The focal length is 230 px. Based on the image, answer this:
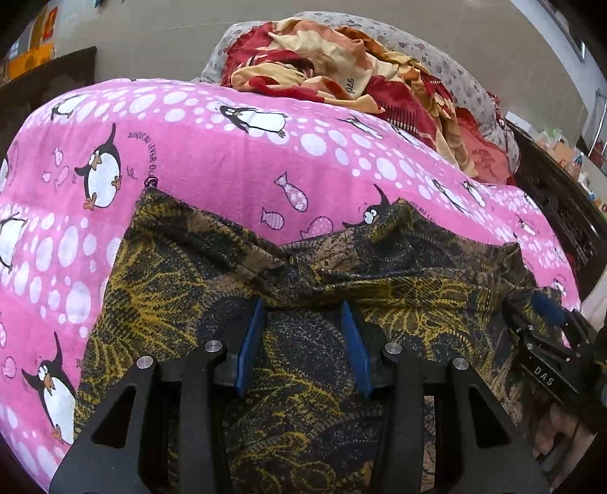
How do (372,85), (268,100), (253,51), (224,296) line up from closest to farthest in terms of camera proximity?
(224,296)
(268,100)
(253,51)
(372,85)

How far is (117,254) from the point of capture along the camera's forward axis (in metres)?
0.090

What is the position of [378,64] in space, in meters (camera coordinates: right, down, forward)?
(0.206, -0.486, 0.451)

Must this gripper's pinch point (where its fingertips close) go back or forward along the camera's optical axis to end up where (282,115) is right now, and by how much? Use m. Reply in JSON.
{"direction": "forward", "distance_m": 0.028}

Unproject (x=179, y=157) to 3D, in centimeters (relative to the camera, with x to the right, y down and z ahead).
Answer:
(-6.6, -5.0, 10.9)

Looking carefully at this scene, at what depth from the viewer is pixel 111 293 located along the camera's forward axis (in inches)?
3.07

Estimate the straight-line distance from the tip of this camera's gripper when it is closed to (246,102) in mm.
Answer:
173

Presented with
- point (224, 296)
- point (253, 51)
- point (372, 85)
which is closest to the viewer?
point (224, 296)

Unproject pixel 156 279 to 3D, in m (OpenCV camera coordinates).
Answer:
(-0.065, 0.014, 0.091)

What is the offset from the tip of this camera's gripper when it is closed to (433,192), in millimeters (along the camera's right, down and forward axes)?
(113, -82, 40)

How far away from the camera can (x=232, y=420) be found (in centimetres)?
6.7

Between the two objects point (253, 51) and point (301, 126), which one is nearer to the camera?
point (301, 126)

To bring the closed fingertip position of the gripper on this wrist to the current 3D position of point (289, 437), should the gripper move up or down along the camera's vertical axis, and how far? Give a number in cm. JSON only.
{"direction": "down", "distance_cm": 3.5}

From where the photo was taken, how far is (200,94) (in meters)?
0.137

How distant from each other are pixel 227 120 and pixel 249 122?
0.015 meters

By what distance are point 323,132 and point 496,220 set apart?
25.6 centimetres

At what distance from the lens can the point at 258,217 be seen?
4.56 inches

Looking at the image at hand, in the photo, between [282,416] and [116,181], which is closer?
[282,416]

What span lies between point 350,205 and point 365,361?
87 millimetres

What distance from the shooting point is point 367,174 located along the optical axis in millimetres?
147

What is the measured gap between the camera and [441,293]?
0.374 feet

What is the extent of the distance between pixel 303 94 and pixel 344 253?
22.3 cm

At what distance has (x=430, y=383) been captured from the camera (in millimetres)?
61

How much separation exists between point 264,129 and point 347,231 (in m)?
0.082

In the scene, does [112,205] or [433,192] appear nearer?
[112,205]

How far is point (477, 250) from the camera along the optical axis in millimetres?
135

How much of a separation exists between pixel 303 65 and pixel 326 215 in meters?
0.398
